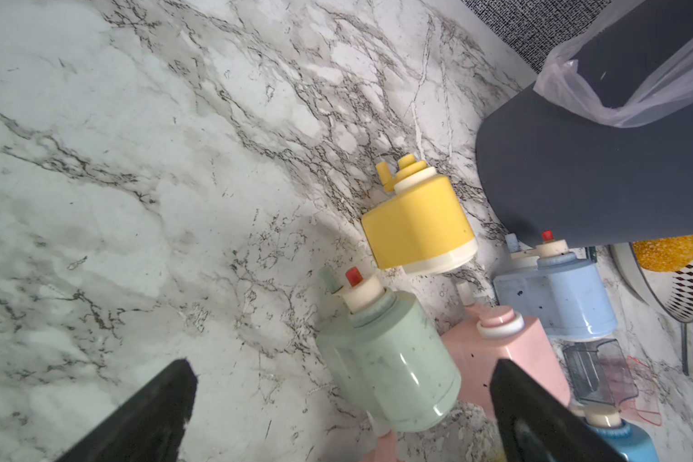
the pale green sharpener at (391, 371) left/right from fingers ... 2.9 cm right
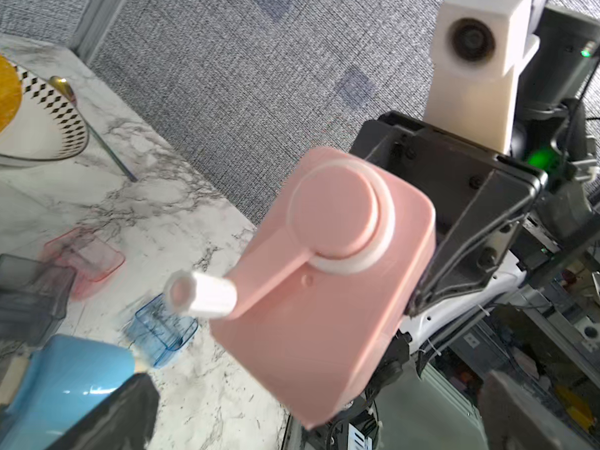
the pink tray at (86, 256) left/right from fingers ... 24.8 cm left
